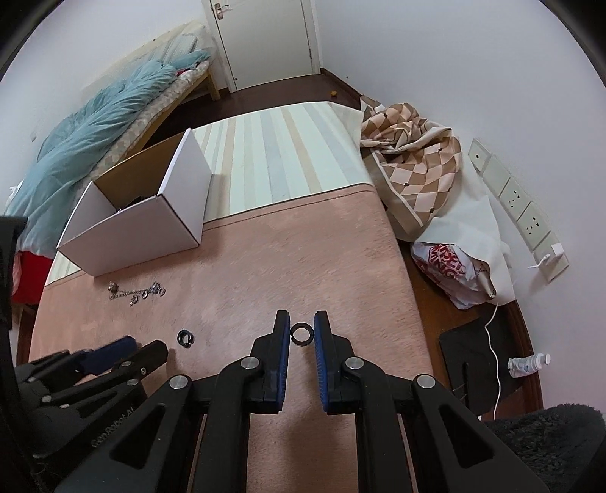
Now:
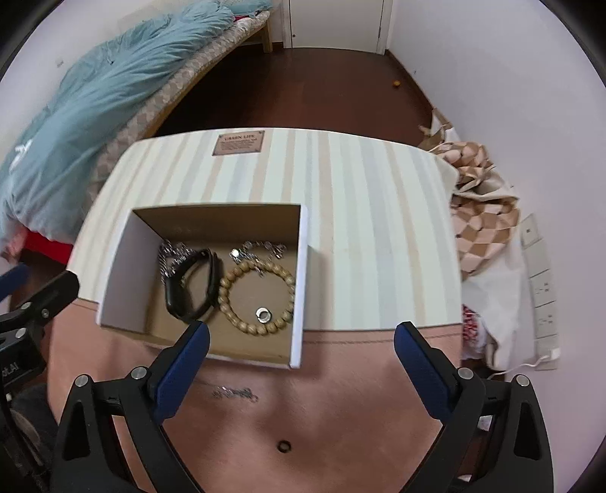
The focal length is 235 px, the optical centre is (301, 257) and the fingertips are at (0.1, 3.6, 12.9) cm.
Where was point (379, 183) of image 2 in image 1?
[272, 126]
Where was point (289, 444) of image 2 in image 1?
[188, 333]
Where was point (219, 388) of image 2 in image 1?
[137, 293]
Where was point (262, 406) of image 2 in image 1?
[168, 296]
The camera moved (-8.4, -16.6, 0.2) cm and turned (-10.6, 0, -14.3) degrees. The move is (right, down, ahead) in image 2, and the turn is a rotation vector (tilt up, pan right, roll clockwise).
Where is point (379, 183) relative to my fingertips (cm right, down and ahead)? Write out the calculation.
In image 1: (272, 126)
Lens distortion: too large to triangulate
Estimated depth ≈ 27.3 cm
Right of the camera ≈ 9.8 cm
Down from the camera ≈ -9.3 cm
From the fingertips = (right, down, depth) - fingertips = (9.8, -9.3, 27.3) - (0.1, 3.6, 12.9) = (9.7, -12.9, 14.4) cm
Between the fingers? no
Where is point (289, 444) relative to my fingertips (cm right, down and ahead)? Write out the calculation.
In image 1: (188, 333)
Lens distortion: too large to triangulate
Estimated depth ≈ 16.7 cm
Right of the camera ≈ -1.1 cm
Down from the camera ≈ 17.4 cm
From the fingertips = (right, down, depth) - fingertips = (-1.1, 17.4, 16.7) - (0.1, 3.6, 12.9) = (-1.2, 13.8, 3.8) cm
Between the fingers? no
